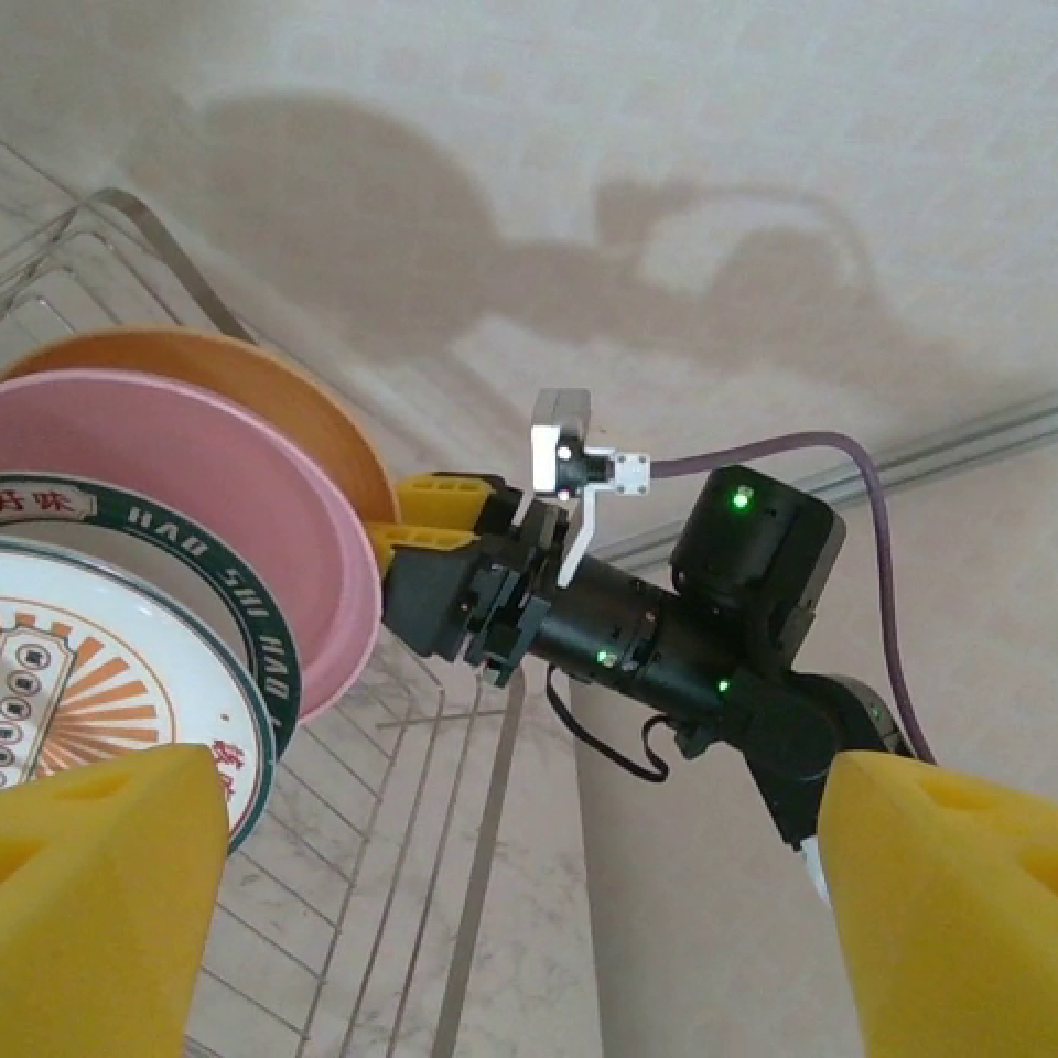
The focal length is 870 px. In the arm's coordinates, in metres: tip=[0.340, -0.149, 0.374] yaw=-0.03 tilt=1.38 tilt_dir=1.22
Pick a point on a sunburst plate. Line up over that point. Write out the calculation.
Sunburst plate: pixel (12, 662)
Where the gripper would land: left of the picture
Error right in the picture: about 0.051 m
Error up in the picture: about 0.117 m
Picture right, in the arm's axes = (cos(yaw), sin(yaw)) = (cos(-0.03), sin(-0.03)) = (1.000, -0.030)
Picture up, in the arm's axes = (-sin(yaw), cos(yaw)) = (0.030, 1.000)
Move = error right * picture right + error up * picture up = 0.051 * (1.000, -0.030) + 0.117 * (0.030, 1.000) = (0.055, 0.115) m
New position = tip + move = (0.340, -0.149) + (0.055, 0.115) = (0.395, -0.034) m
Length of the move = sqrt(0.055^2 + 0.115^2) = 0.127 m
Lined up before the move (within 0.02 m)? 0.127 >= 0.02, so no
